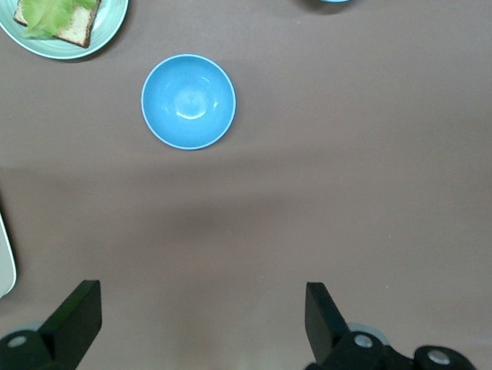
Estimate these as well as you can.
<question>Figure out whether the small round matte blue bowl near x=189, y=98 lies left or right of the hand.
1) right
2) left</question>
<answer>2</answer>
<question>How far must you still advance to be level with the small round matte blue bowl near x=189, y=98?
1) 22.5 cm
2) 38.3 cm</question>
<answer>2</answer>
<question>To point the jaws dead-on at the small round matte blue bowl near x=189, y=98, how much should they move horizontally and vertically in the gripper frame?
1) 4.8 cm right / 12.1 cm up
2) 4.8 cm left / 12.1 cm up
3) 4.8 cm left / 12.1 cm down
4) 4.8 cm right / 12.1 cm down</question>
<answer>2</answer>
